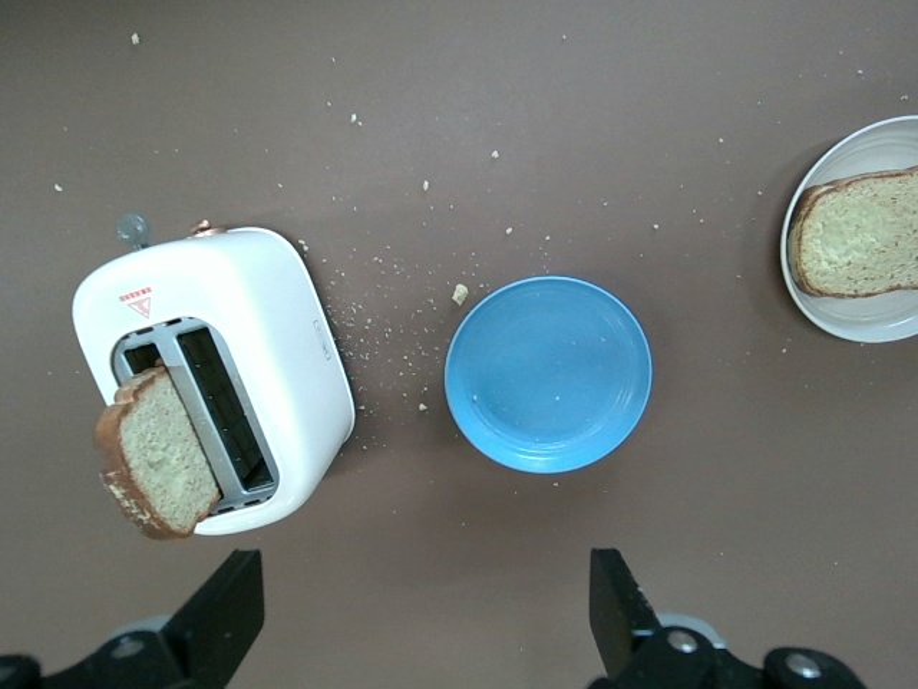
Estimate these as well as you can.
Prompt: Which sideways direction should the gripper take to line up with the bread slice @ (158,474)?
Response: left

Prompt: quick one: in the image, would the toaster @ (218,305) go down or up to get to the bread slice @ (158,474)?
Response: down

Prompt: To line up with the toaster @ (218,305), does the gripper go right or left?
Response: left

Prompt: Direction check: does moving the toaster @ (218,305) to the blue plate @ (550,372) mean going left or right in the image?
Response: right

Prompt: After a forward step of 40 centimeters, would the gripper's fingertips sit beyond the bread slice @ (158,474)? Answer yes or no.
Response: yes

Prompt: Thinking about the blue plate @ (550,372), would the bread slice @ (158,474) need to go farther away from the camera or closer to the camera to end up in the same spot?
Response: farther

